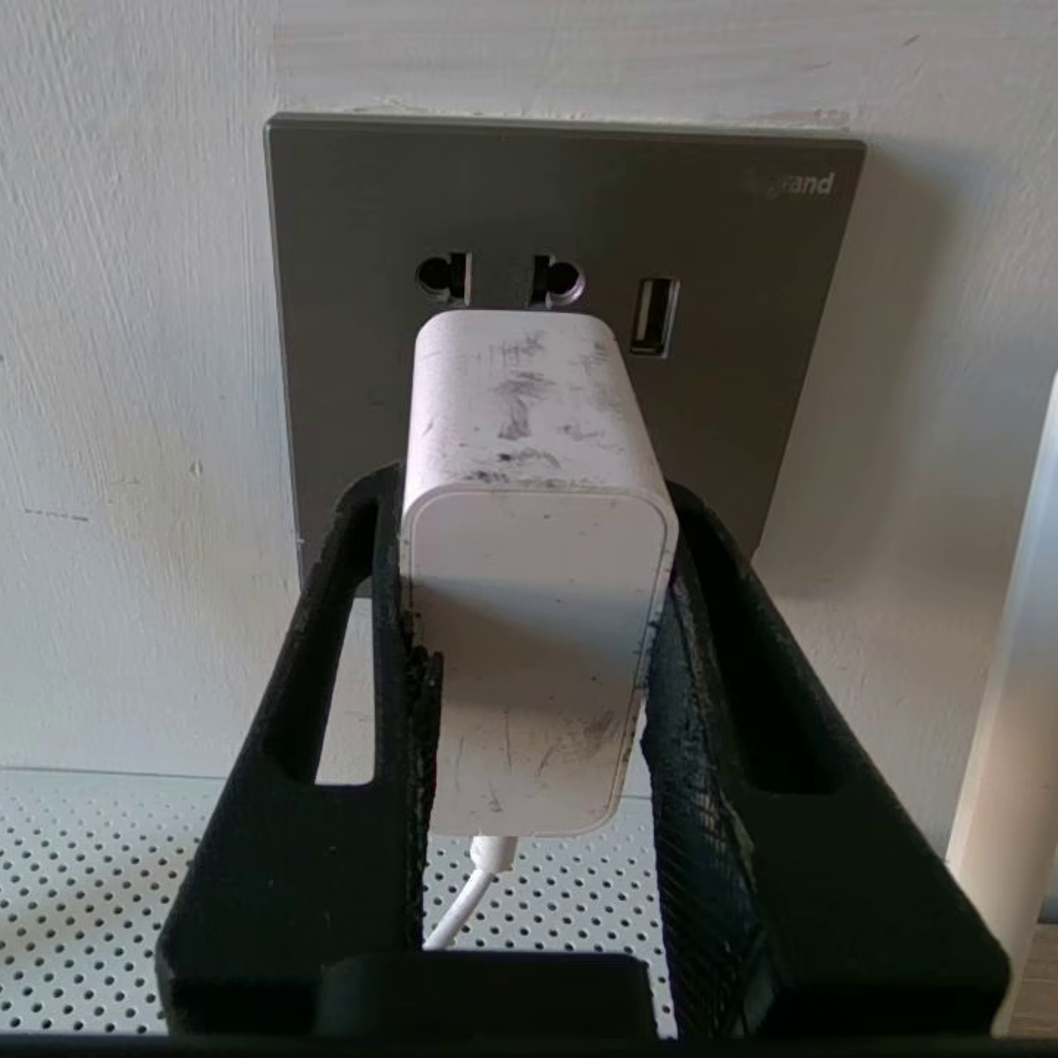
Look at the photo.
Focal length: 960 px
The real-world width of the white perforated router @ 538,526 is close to 1.1 inches.
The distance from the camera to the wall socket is 6.0 inches.
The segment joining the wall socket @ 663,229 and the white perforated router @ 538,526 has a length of 3.0 inches.
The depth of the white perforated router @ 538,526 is 4.0 inches.
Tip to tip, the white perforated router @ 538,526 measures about 2.8 inches.
